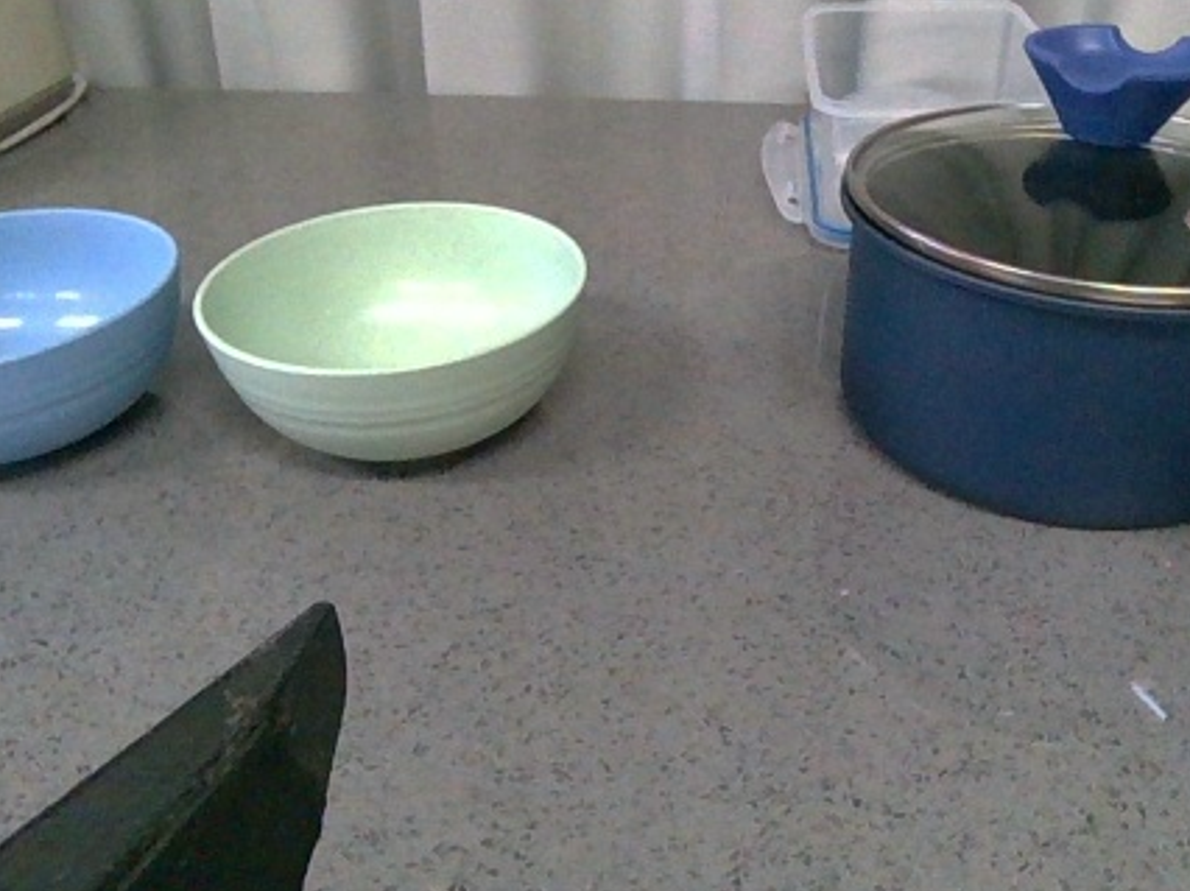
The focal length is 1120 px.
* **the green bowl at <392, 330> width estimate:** 12.3 centimeters
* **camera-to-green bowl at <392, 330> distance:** 44.7 centimeters
